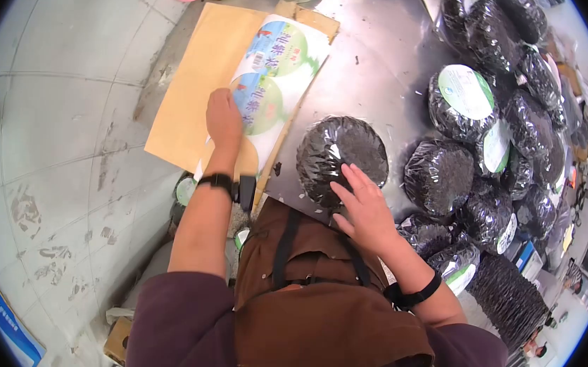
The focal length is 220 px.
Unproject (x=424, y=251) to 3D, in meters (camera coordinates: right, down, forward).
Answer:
(0.337, 0.178, 0.468)

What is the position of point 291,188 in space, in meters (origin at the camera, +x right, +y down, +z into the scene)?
(-0.005, 0.013, 0.530)

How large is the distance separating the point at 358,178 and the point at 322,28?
0.357 metres

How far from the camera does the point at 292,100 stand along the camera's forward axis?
0.442 metres

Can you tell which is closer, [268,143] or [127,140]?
[268,143]

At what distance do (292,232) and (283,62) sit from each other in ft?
1.251

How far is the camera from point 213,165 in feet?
1.253

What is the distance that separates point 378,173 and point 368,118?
5.68 inches

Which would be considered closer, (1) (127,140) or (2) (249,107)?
(2) (249,107)

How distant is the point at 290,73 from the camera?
0.425 meters

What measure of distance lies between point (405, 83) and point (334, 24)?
0.752ft

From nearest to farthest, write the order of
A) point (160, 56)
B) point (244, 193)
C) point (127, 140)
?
point (244, 193)
point (160, 56)
point (127, 140)

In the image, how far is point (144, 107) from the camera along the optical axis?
478 mm

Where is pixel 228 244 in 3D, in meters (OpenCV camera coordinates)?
(-0.408, 0.388, 1.282)

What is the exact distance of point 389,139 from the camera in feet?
1.644

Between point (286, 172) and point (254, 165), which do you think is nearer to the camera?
point (254, 165)

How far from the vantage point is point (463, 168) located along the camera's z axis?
0.413 metres

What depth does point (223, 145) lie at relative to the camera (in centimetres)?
39.5

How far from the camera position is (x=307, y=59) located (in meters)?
0.416

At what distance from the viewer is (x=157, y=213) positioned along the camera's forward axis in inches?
38.24

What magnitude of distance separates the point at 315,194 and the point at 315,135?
116 mm

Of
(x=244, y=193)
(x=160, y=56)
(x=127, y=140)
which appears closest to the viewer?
(x=244, y=193)

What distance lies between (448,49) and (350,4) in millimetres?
317
